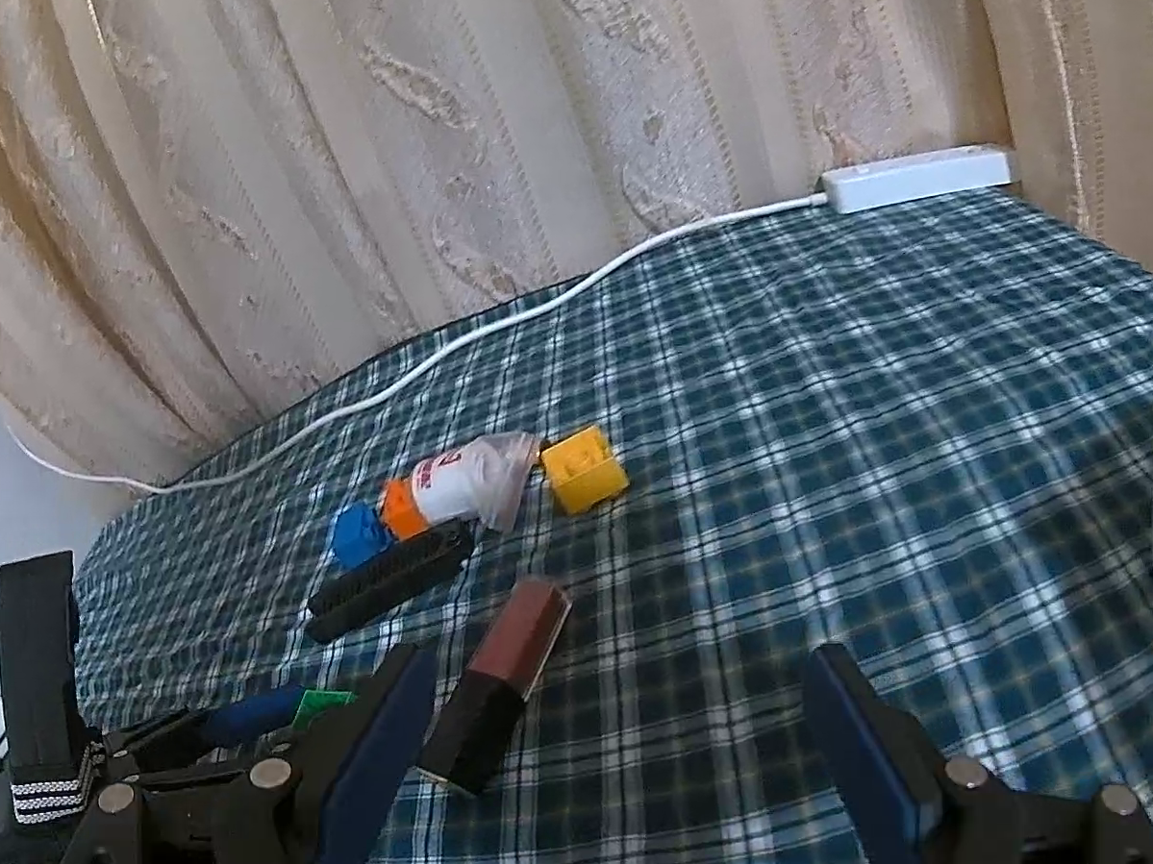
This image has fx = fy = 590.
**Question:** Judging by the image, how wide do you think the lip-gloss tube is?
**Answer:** 2.6 cm

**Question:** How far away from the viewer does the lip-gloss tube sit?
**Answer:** 20.2 cm

